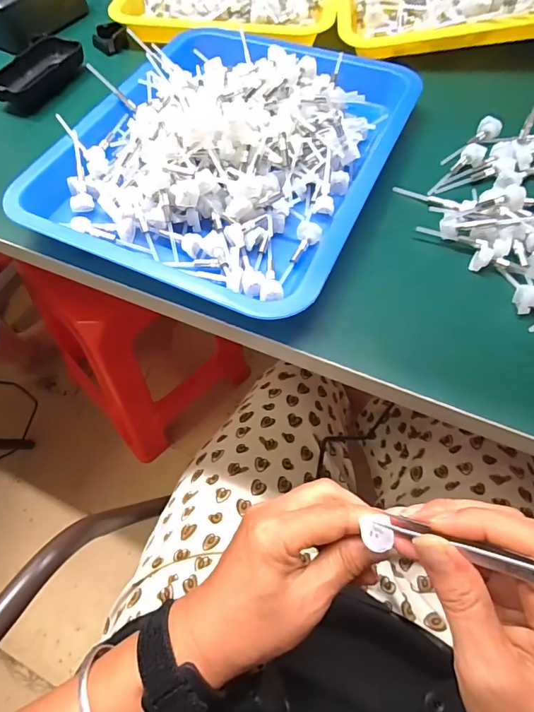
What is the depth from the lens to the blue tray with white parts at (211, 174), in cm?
36.1
